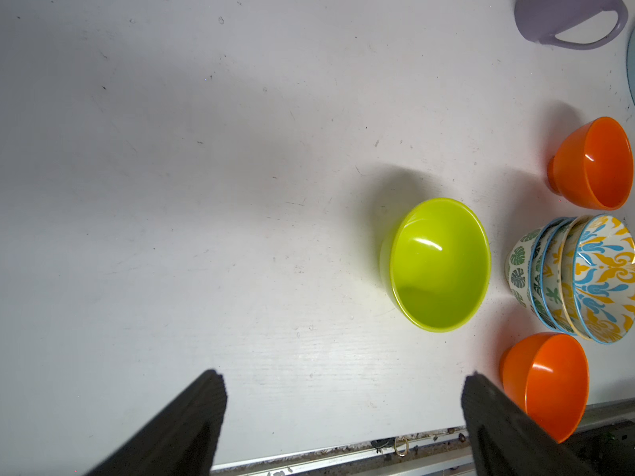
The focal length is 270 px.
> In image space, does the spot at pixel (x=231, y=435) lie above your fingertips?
No.
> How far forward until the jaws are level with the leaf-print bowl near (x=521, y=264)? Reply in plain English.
Along the gripper's pointing direction, the leaf-print bowl near (x=521, y=264) lies ahead of the fingertips by 18.9 cm.
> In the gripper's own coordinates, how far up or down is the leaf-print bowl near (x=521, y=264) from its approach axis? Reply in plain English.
The gripper's vertical error to the leaf-print bowl near (x=521, y=264), expressed in its own frame, is 7.6 cm down.
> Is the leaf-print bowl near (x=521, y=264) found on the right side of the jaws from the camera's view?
yes
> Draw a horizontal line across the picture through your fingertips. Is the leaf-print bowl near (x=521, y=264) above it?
Yes.
